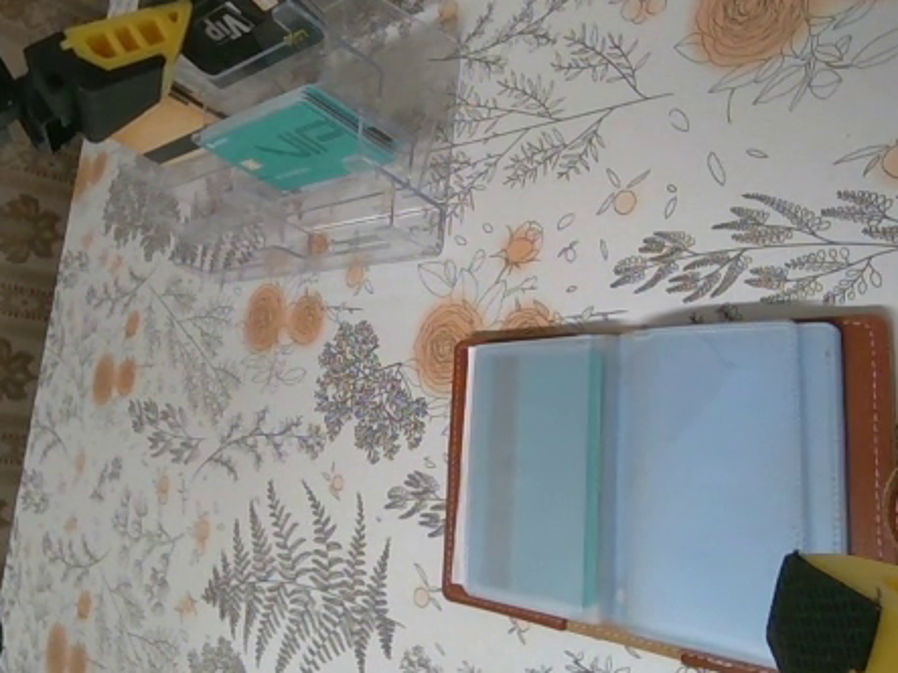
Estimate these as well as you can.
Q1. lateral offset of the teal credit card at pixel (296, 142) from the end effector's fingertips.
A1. 3.5 cm left

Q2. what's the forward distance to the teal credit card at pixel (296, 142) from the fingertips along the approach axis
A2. approx. 28.5 cm

